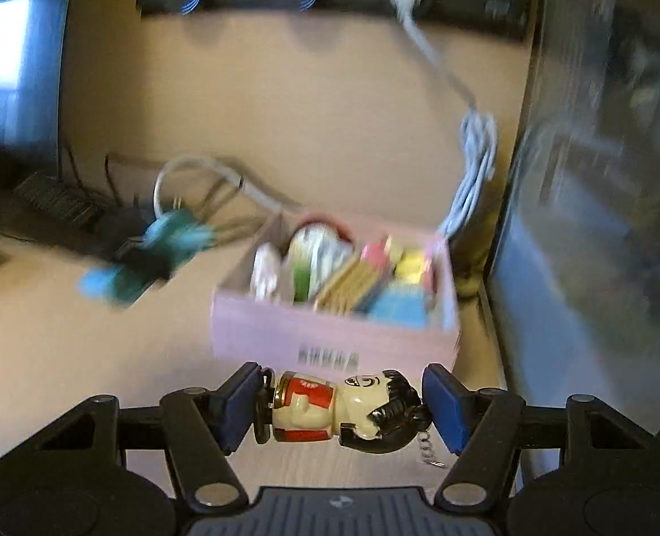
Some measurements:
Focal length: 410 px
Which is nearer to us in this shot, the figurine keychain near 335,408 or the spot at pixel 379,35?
figurine keychain near 335,408

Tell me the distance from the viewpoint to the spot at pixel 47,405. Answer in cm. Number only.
27.4

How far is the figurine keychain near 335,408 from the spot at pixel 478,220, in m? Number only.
0.422

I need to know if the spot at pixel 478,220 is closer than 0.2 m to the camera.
no

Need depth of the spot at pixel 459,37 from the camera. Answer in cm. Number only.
42.2

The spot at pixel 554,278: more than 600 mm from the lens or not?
no

